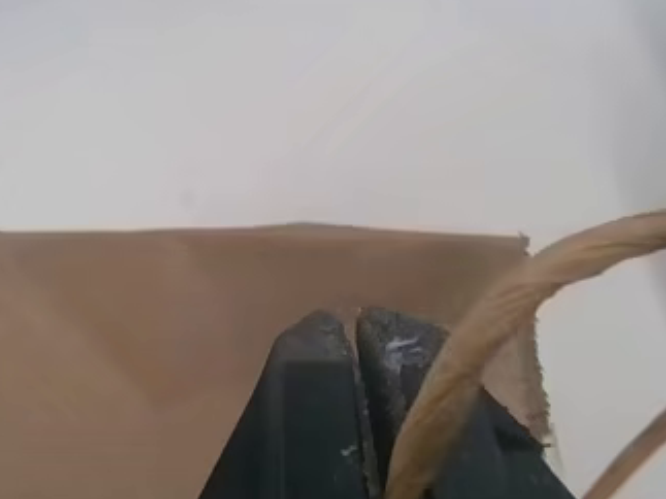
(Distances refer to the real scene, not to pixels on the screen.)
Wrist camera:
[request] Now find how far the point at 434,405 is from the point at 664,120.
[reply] 282 millimetres
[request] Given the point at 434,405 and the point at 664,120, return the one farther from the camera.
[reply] the point at 664,120
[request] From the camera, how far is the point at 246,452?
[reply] 68 millimetres
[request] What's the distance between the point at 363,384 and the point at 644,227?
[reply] 29 millimetres
